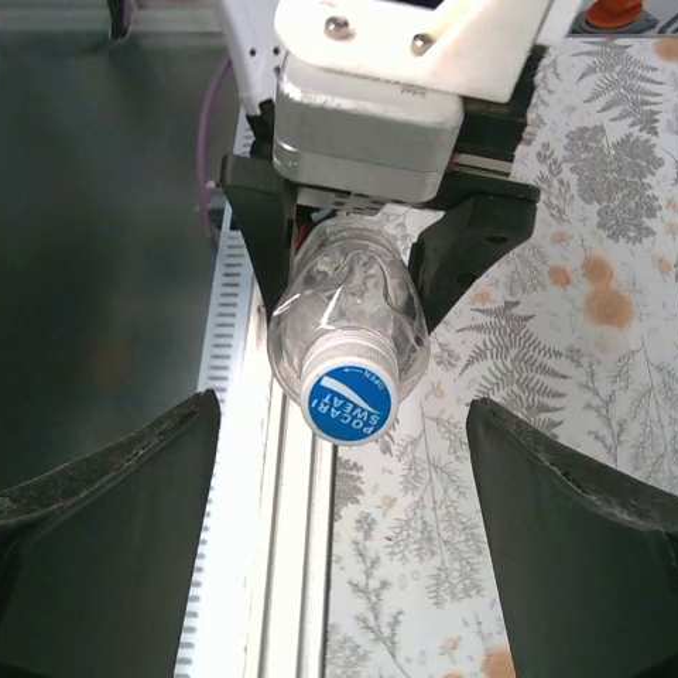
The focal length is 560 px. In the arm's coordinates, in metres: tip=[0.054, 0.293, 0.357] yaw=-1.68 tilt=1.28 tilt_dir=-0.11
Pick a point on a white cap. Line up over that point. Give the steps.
White cap: at (351, 367)
Spot straight below the gripper: (343, 421)
Error right in the image ≈ 0.003 m
Error up in the image ≈ 0.013 m
Image right, in the arm's axes = (cos(yaw), sin(yaw)) = (cos(-1.68), sin(-1.68)) = (-0.109, -0.994)
Image up, in the arm's axes = (-sin(yaw), cos(yaw)) = (0.994, -0.109)
Move = error right × image right + error up × image up = 0.003 × (-0.109, -0.994) + 0.013 × (0.994, -0.109) = (0.013, -0.004) m
Goal = tip + move = (0.054, 0.293) + (0.013, -0.004) = (0.067, 0.289) m
Length of the move = √(0.013² + (-0.004)²) = 0.014 m
Already lined up (within 0.02 m)? 0.014 < 0.02, so yes
